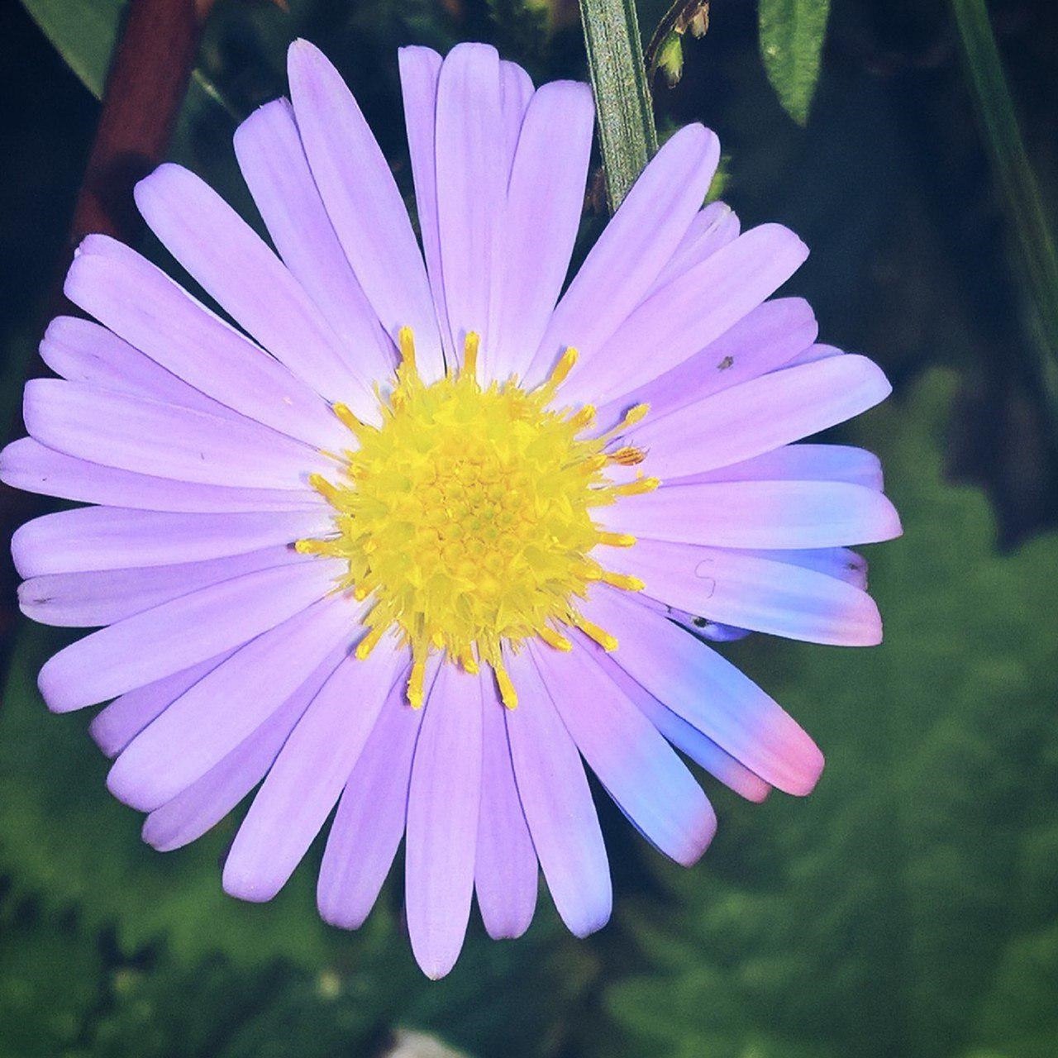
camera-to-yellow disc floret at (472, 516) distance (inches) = 2.1
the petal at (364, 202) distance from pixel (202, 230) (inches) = 0.2
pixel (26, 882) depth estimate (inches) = 2.4
